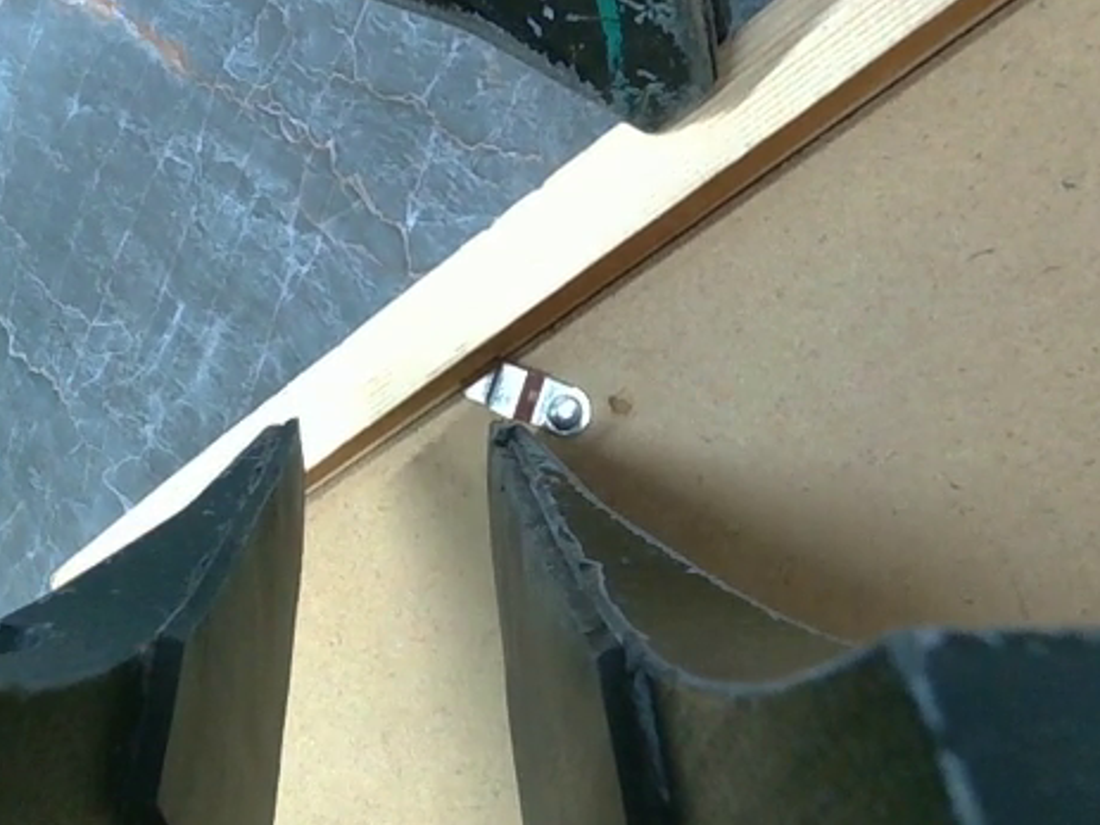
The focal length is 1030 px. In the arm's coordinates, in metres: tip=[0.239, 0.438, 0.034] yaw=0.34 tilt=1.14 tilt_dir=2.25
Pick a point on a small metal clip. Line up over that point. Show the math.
Small metal clip: at (526, 395)
Going straight down, the gripper lands at: (451, 447)
Gap right in the image ~ 0.014 m
Gap up in the image ~ 0.007 m
Image right, in the arm's axes = (cos(yaw), sin(yaw)) = (cos(0.34), sin(0.34)) = (0.943, 0.333)
Image up, in the arm's axes = (-sin(yaw), cos(yaw)) = (-0.333, 0.943)
Move = gap right * image right + gap up * image up = 0.014 * (0.943, 0.333) + 0.007 * (-0.333, 0.943) = (0.011, 0.011) m
New position = tip + move = (0.239, 0.438) + (0.011, 0.011) = (0.250, 0.449) m
Length of the move = sqrt(0.011**2 + 0.011**2) = 0.016 m
Lined up before the move (within 0.02 m)? 0.016 < 0.02, so yes
